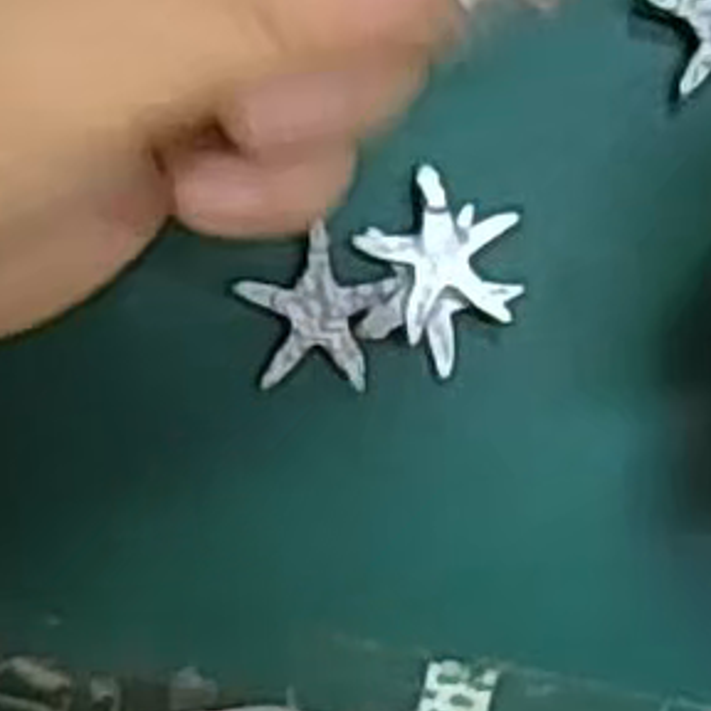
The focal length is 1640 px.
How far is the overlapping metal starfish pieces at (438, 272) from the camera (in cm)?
29.2
